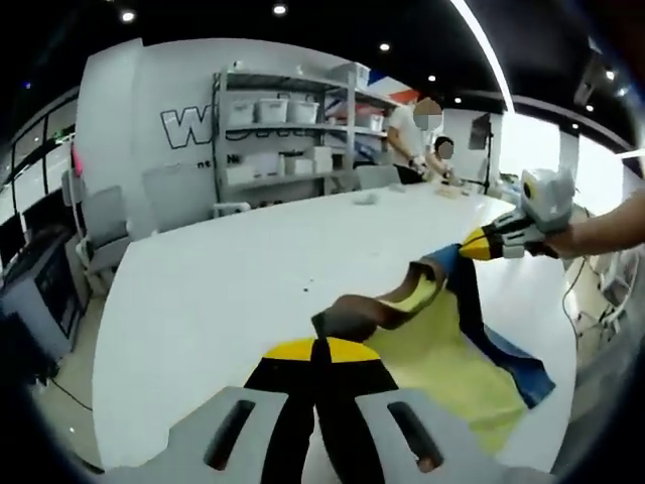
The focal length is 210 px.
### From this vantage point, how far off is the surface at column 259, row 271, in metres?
Around 0.47 m.

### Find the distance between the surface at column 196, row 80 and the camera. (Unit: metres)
Around 1.53 m.

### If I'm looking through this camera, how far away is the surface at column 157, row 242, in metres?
Around 0.60 m.

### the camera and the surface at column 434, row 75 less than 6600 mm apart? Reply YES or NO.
YES.

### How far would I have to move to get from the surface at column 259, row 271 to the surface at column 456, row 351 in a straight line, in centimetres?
Around 42 cm.

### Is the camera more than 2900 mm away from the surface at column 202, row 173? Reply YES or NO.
NO.

